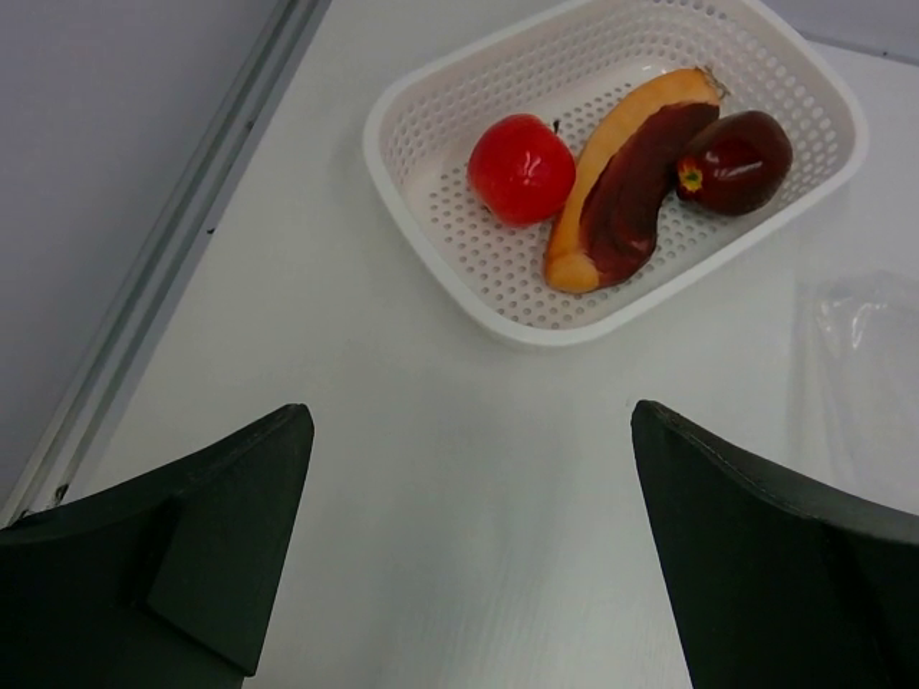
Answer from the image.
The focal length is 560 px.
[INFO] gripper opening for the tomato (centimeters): 7.8
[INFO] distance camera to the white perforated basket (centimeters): 48.2
